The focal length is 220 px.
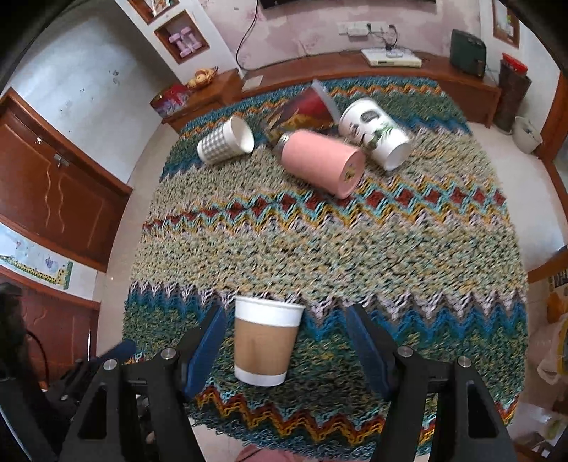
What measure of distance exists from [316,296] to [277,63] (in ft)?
5.290

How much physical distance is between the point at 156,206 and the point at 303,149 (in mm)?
339

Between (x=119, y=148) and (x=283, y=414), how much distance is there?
251.1cm

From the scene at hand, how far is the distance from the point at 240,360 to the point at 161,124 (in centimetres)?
284.5

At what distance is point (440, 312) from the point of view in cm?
18.6

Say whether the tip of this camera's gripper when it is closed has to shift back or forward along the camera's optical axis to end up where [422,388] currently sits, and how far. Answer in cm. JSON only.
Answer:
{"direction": "back", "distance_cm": 7.5}

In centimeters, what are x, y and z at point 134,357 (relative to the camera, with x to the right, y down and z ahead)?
(-28.3, 19.7, 29.6)

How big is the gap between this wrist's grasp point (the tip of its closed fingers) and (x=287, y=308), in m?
0.060

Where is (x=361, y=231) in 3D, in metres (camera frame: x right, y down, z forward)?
(0.087, -0.023, 0.246)

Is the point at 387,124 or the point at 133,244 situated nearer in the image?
the point at 387,124

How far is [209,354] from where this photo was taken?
3.48 inches

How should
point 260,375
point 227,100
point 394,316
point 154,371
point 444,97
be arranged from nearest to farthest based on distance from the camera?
point 154,371
point 260,375
point 394,316
point 444,97
point 227,100

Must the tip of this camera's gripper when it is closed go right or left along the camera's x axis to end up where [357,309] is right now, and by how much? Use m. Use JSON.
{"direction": "right", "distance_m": 0.037}

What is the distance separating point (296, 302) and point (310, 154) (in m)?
0.171

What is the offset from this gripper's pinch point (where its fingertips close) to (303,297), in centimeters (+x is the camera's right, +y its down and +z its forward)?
(1.7, 1.6, 11.4)

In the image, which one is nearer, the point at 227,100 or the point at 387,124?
the point at 387,124

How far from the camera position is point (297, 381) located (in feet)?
0.691

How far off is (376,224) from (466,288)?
0.135 metres

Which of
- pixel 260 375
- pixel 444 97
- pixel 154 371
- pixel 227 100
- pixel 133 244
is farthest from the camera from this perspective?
pixel 133 244

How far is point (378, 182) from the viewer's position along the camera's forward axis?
259 millimetres

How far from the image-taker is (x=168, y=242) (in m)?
0.347

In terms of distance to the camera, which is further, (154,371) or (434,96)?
(434,96)

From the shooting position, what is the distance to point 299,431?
18.7 cm

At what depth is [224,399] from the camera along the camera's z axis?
0.747 feet

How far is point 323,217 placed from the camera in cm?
26.8

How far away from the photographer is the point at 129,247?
1450mm

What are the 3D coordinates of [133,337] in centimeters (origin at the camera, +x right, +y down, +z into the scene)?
(-28.5, 16.1, 31.0)
